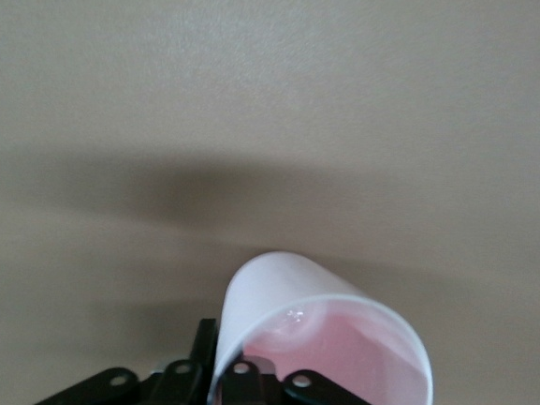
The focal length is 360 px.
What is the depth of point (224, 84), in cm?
17.0
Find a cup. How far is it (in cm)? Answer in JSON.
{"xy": [313, 337], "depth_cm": 19.5}
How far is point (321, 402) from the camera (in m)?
0.099
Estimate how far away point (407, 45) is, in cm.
16.9
